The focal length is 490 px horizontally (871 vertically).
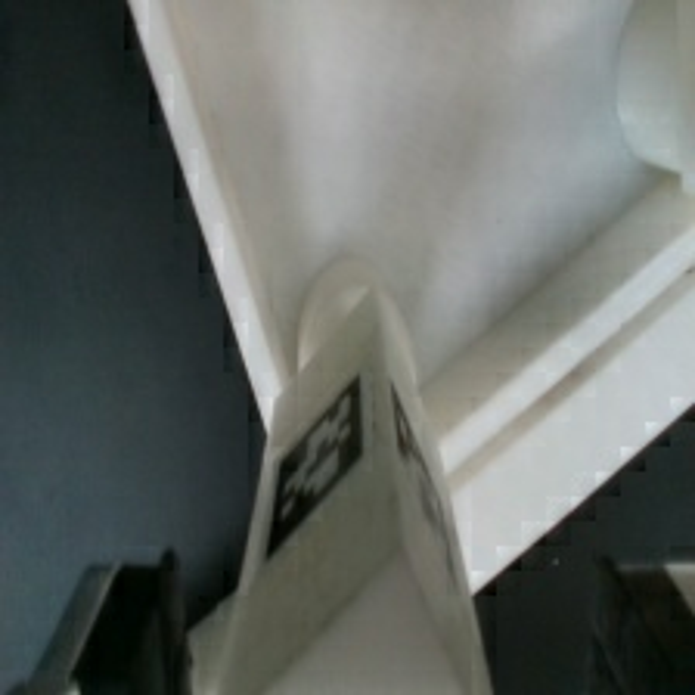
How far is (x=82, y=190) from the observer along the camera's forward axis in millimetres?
143

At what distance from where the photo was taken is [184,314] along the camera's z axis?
6.02 inches

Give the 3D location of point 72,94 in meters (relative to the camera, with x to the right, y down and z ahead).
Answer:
(-0.079, -0.039, 0.139)

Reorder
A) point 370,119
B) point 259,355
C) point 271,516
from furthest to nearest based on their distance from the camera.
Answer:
point 370,119
point 259,355
point 271,516

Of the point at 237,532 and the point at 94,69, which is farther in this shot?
the point at 237,532

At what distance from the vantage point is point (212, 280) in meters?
0.152

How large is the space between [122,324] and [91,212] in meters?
0.020

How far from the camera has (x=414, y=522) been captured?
6.8 cm

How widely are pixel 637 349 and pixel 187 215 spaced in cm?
13.6

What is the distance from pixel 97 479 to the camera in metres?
0.158

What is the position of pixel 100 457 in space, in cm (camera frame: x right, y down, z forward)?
(-8.0, 2.1, 15.7)

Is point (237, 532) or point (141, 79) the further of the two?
point (237, 532)

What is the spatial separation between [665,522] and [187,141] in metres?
0.191

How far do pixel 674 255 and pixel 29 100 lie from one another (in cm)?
18.7

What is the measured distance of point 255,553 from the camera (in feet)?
0.275

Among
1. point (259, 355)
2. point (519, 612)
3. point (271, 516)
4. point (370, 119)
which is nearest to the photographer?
point (271, 516)

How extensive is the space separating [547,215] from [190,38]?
0.377 ft

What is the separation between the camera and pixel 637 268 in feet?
0.478

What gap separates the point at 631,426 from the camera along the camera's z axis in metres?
0.148

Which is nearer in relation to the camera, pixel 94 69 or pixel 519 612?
pixel 94 69

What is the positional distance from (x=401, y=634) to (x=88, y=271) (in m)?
0.125

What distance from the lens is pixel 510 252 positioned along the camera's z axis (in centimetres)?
16.2

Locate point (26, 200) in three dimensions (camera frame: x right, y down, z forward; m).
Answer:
(-0.094, -0.023, 0.142)
